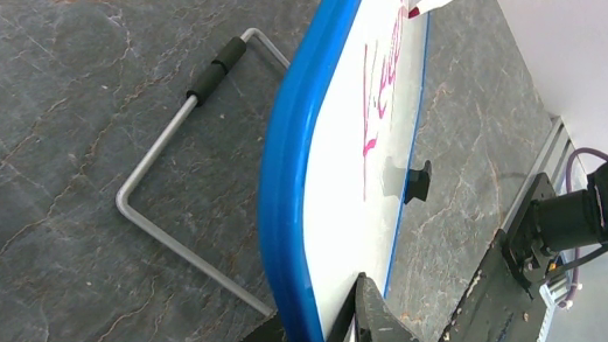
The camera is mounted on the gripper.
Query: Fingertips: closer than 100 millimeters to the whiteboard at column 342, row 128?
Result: yes
